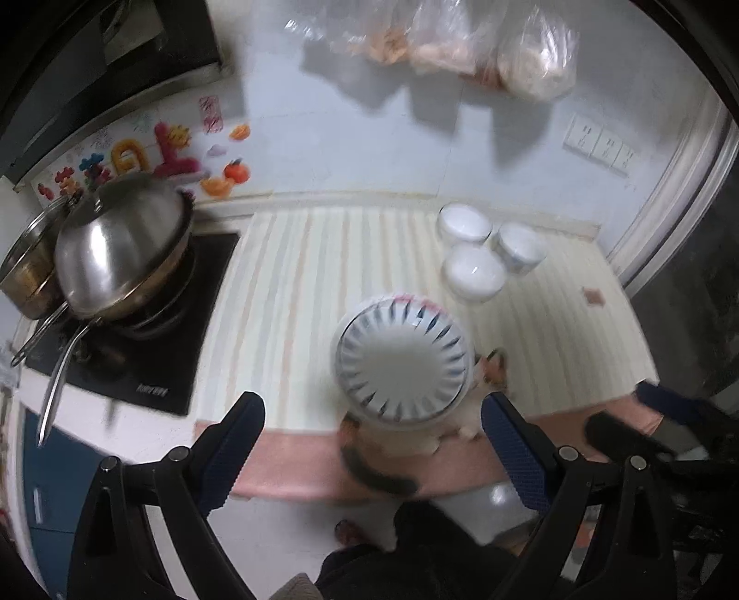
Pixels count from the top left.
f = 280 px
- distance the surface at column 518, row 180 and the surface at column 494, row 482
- 625 mm.
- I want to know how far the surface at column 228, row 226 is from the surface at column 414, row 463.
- 612 mm.
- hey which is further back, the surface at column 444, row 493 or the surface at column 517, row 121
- The surface at column 517, row 121.
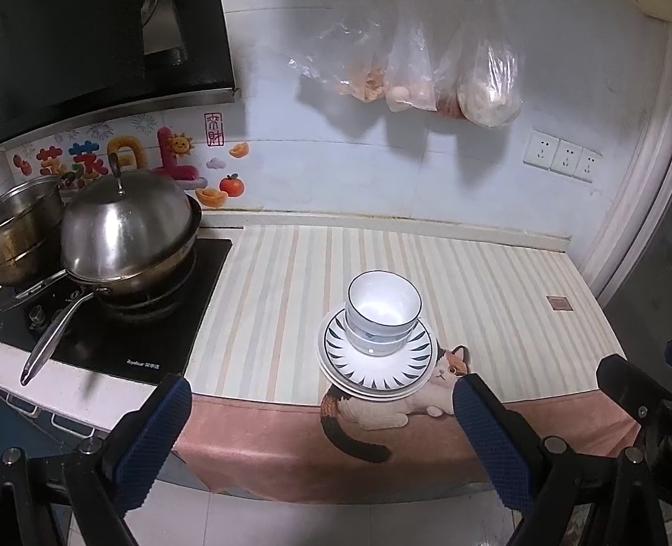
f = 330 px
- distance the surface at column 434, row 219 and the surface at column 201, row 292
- 596 mm.
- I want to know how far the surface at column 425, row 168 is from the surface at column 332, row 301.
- 381 mm.
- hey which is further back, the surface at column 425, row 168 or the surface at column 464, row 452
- The surface at column 425, row 168.
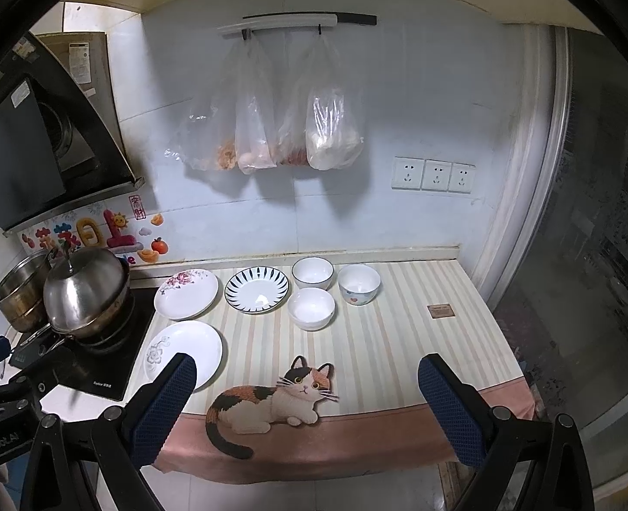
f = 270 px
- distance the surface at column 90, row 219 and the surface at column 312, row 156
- 760 mm.
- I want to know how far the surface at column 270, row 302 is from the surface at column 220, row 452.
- 415 mm.
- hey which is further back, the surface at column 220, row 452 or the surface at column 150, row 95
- The surface at column 150, row 95.
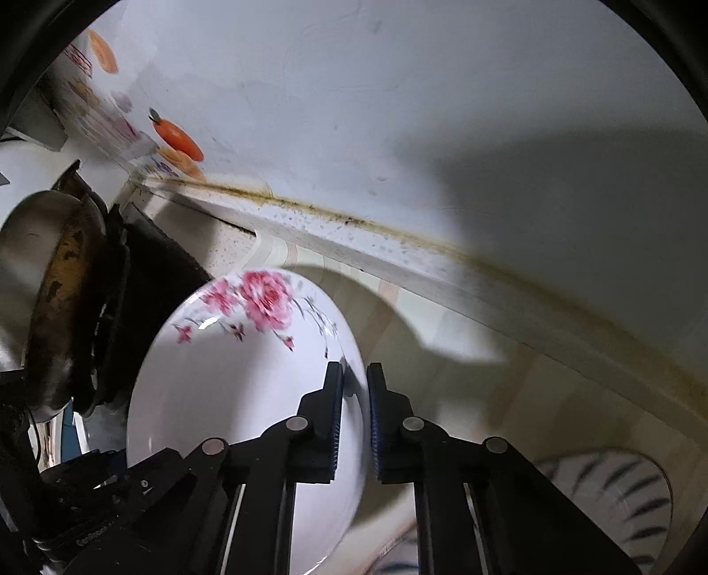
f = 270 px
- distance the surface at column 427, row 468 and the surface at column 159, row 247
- 416 mm.
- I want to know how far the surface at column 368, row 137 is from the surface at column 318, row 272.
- 134 mm.
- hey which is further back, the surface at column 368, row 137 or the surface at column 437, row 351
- The surface at column 437, row 351.
